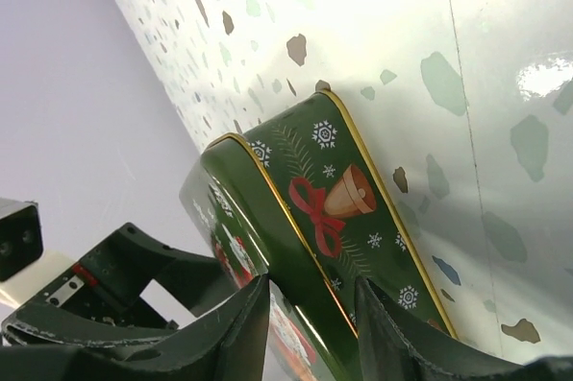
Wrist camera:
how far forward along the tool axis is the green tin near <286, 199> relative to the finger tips Estimated 1.6 centimetres.
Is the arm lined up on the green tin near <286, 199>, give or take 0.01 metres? no
